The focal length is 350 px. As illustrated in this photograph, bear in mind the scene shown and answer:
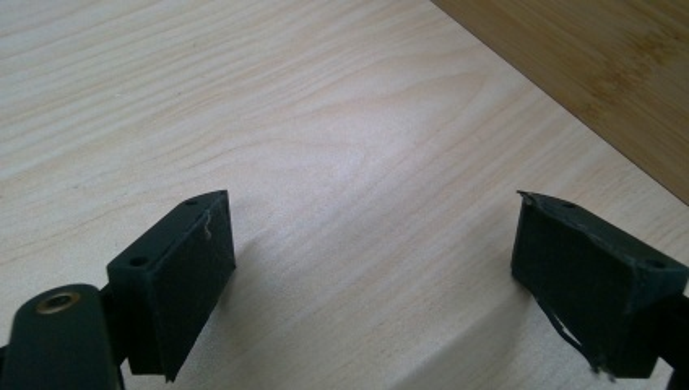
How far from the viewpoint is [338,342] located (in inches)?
3.60

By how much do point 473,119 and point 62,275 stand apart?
0.14 metres

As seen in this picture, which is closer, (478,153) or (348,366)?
(348,366)

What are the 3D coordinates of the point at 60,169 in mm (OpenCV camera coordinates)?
(-94, -8, 116)

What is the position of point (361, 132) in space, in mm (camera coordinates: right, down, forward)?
(6, -22, 123)

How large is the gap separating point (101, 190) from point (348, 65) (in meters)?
0.10

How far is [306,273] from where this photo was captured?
100 millimetres

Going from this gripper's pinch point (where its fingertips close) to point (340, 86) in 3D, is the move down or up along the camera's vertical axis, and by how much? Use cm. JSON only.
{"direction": "up", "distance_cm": 4.8}

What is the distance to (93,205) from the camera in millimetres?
110

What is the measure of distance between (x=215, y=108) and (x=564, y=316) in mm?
122

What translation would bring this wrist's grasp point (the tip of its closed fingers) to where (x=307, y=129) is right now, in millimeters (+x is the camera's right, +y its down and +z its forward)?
(-22, -31, 10)

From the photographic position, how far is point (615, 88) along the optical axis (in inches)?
4.32

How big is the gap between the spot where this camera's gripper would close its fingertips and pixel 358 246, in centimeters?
1.4

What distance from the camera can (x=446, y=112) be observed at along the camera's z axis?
12.7 centimetres

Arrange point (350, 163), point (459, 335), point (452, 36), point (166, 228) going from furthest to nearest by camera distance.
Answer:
point (452, 36)
point (350, 163)
point (459, 335)
point (166, 228)

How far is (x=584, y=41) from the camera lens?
0.11m

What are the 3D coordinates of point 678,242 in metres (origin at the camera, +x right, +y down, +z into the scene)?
(0.099, 0.014, 0.104)

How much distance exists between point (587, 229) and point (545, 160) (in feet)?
0.18

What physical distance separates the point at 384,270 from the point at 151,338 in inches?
2.34

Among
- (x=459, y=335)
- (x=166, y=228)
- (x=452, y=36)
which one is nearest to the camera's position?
(x=166, y=228)

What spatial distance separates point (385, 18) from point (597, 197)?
4.21 inches

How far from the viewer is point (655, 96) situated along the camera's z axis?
0.10 m

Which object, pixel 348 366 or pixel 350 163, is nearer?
pixel 348 366

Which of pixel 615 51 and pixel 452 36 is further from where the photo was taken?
pixel 452 36

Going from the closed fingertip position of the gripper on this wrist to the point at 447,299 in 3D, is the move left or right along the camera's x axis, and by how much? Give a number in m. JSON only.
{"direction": "right", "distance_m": 0.019}

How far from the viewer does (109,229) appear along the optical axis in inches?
4.17

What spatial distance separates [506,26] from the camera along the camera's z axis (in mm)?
131
